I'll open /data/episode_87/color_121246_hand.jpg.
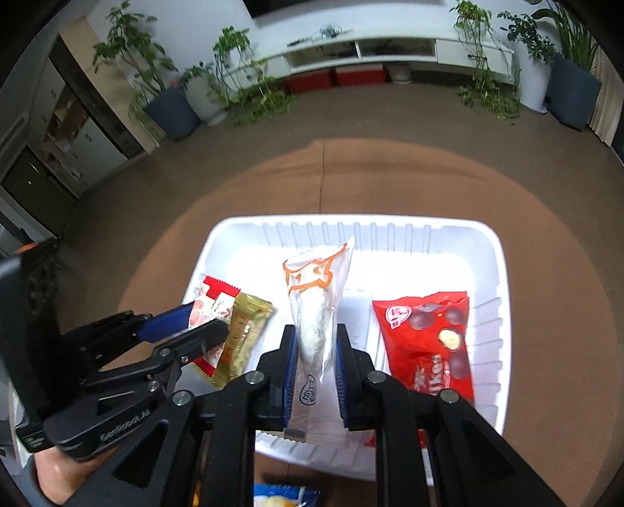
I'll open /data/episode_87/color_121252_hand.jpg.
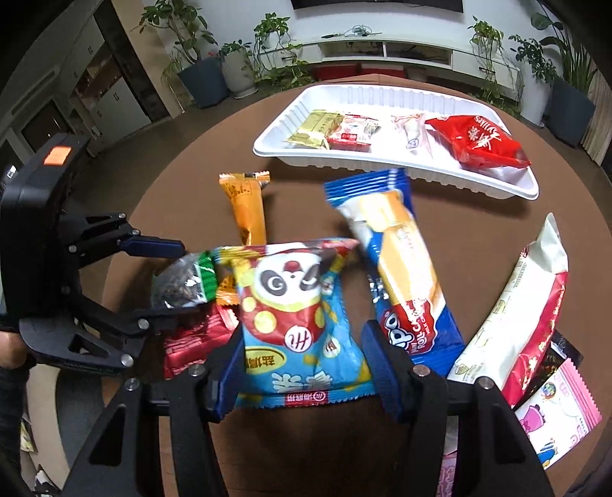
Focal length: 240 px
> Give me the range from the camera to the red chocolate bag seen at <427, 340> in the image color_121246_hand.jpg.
Approximately 11.9 centimeters.
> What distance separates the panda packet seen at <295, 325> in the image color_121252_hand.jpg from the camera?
Around 10.0 centimeters.
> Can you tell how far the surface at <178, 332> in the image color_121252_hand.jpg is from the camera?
Close to 14.1 centimeters.
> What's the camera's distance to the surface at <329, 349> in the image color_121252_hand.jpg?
Roughly 10.7 centimeters from the viewpoint.
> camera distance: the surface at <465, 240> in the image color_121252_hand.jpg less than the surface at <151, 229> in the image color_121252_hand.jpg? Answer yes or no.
yes
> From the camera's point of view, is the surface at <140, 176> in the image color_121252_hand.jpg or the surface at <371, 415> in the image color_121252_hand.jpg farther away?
It would be the surface at <140, 176> in the image color_121252_hand.jpg.
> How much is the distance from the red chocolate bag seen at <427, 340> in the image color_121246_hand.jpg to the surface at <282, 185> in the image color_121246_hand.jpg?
It comes to 22.8 centimeters.
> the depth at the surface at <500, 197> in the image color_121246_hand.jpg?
Its depth is about 18.9 centimeters.
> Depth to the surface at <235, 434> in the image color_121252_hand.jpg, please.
The depth is 10.8 centimeters.
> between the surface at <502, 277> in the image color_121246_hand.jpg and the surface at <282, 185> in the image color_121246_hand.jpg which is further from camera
The surface at <282, 185> in the image color_121246_hand.jpg is further away.
